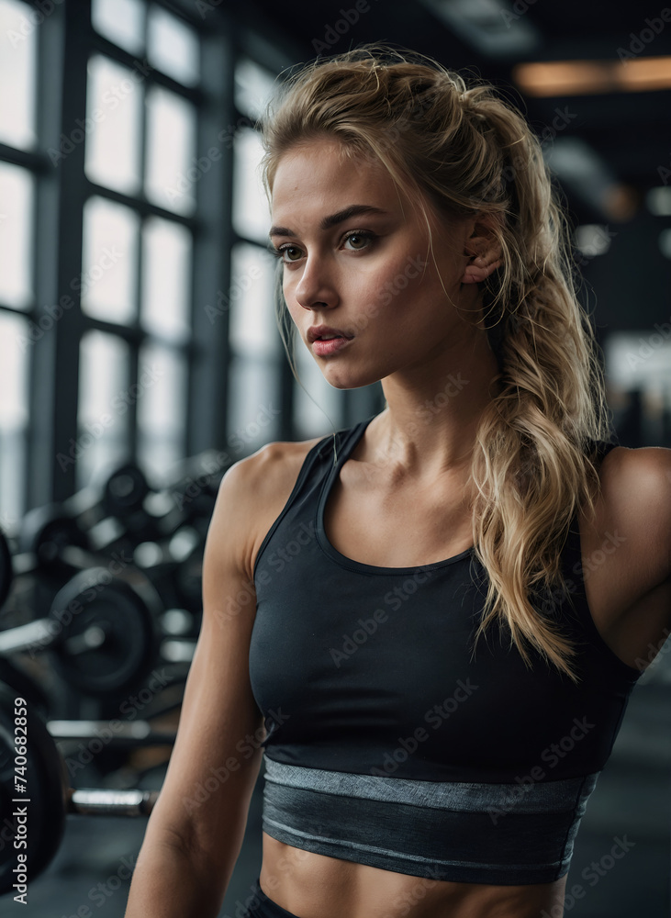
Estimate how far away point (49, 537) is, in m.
2.934
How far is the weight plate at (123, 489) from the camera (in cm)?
344.3
